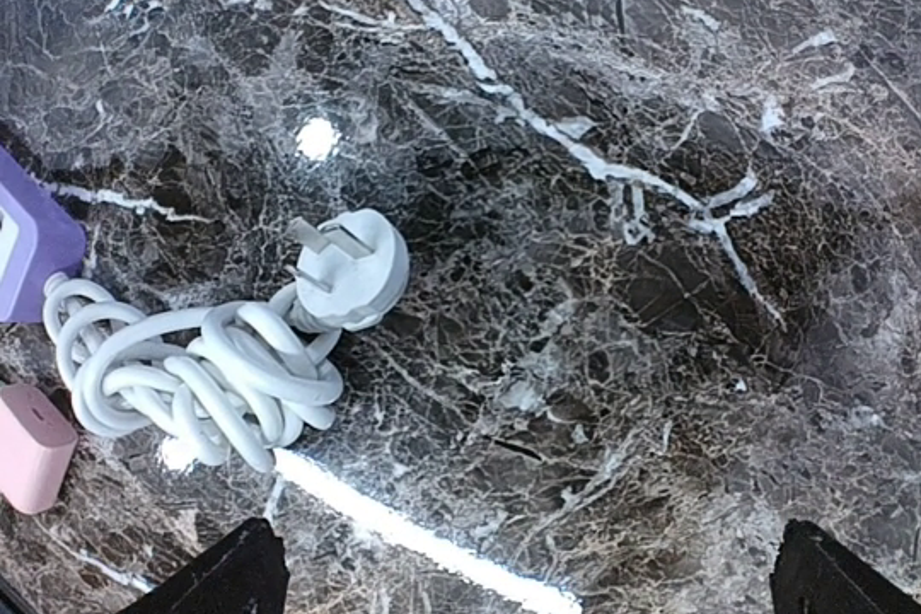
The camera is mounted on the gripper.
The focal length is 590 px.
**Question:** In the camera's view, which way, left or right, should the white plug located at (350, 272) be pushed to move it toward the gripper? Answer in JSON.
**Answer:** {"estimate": "right"}

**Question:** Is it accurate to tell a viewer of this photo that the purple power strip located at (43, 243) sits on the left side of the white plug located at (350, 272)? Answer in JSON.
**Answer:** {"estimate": "yes"}

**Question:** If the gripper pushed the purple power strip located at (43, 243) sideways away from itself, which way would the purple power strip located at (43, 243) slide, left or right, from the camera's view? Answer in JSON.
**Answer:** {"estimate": "left"}

